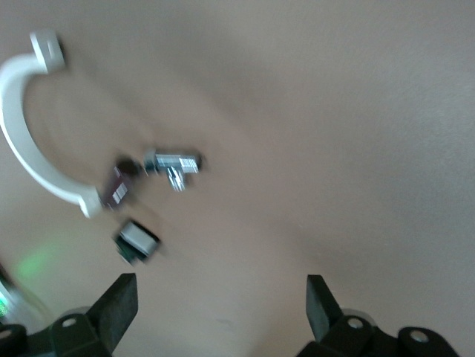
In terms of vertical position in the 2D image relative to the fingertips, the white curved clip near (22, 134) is further up.
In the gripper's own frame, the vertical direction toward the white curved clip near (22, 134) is up.
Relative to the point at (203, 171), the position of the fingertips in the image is lower.
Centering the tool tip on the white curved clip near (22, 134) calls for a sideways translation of 24.9 cm to the left.
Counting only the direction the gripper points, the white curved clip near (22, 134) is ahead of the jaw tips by 18.5 cm.
